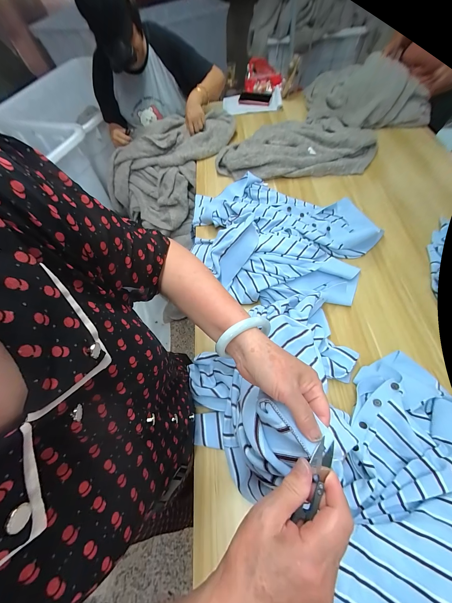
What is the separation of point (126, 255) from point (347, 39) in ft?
5.906

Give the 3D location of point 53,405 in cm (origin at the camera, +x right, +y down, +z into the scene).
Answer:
(-11.0, 6.6, 14.0)

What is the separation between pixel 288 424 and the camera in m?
0.218

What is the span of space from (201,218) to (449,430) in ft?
2.692

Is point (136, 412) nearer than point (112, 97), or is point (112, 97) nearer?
point (136, 412)

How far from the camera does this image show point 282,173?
83.7 centimetres

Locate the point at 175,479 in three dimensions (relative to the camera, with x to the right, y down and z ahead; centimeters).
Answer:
(-7.7, 26.9, 33.5)

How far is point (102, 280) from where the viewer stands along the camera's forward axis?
21.5 cm

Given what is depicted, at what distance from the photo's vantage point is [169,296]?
0.310 metres

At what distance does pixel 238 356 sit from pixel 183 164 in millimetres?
1034

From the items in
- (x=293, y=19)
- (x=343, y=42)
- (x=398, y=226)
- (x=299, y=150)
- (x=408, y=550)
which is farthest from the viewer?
(x=343, y=42)

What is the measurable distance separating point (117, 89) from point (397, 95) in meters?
1.207

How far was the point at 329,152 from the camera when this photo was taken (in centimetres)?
80.8

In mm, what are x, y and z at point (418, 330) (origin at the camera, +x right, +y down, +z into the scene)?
(522, 78, 599)

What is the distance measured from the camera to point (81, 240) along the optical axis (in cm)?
18.7

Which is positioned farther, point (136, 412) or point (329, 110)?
point (329, 110)

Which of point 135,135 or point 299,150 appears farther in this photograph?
point 135,135

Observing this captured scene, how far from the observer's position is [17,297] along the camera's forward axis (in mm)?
130

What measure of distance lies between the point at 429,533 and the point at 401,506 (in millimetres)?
38

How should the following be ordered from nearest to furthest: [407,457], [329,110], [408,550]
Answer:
[408,550]
[407,457]
[329,110]

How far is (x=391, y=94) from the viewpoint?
0.836 metres

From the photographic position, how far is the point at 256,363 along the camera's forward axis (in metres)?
0.218

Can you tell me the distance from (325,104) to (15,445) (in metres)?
1.313
